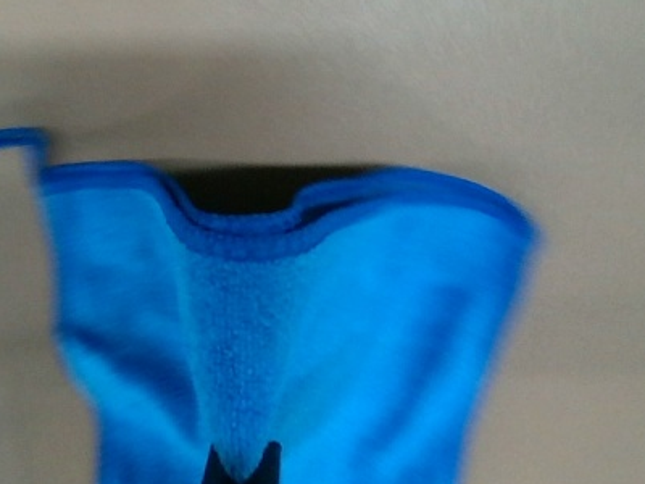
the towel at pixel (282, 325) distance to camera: 7 in
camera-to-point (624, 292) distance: 9 in
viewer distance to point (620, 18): 8 in
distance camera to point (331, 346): 8 in
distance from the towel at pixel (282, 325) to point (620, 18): 6 in
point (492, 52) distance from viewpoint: 8 in
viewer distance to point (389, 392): 9 in
